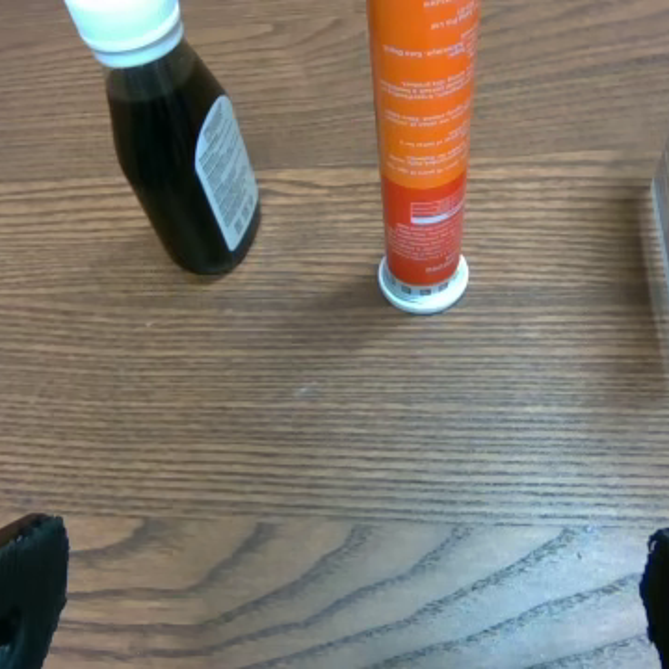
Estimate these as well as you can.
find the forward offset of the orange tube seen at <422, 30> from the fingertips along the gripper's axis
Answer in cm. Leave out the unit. 8.3
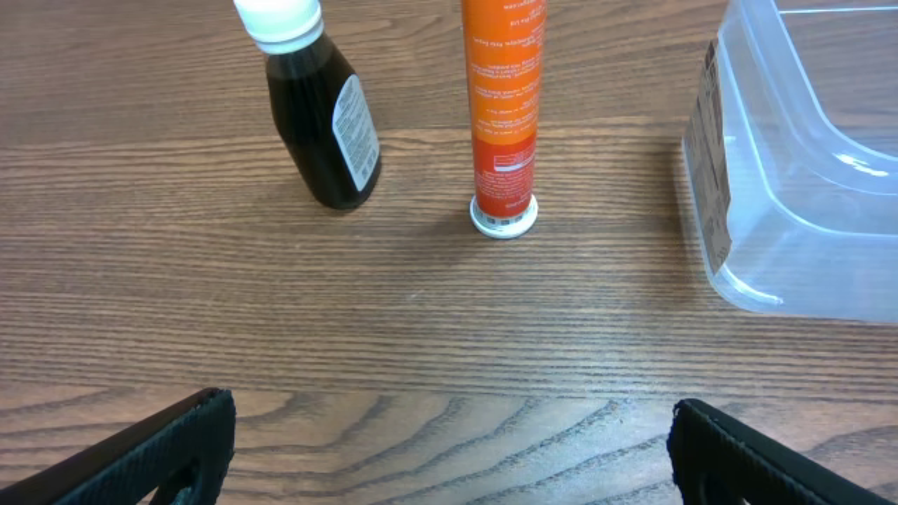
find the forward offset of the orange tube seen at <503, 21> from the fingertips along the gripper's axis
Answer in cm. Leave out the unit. 8.3
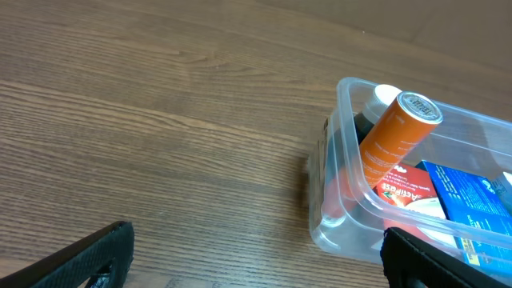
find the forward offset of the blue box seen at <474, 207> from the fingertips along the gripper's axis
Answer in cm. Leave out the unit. 13.0
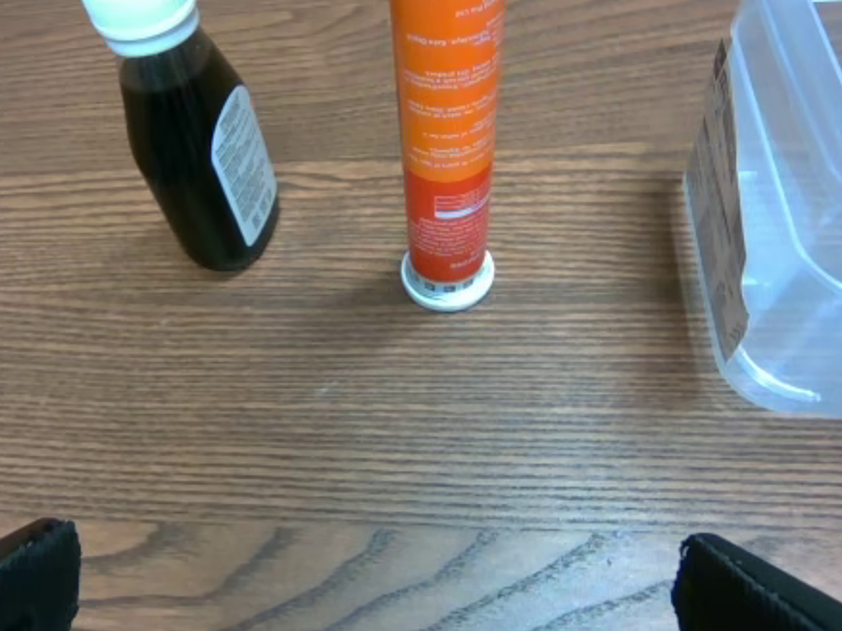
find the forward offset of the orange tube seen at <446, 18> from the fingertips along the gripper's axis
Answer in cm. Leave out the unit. 8.4
